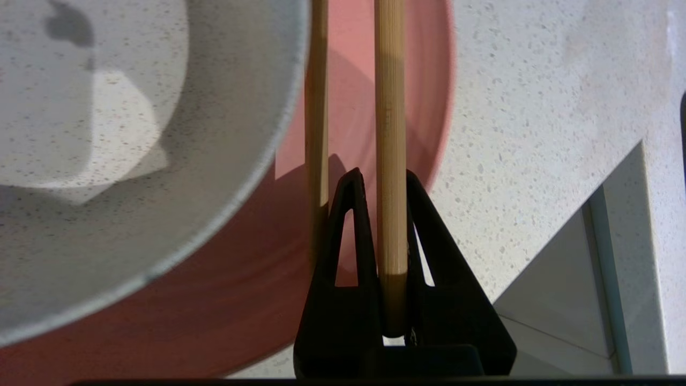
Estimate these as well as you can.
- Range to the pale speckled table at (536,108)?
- The camera is 217 mm from the pale speckled table at (536,108).
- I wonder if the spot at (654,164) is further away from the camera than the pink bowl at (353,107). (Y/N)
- Y
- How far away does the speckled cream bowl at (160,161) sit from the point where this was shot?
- About 108 mm.
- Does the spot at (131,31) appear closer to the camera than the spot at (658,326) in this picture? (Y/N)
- Y
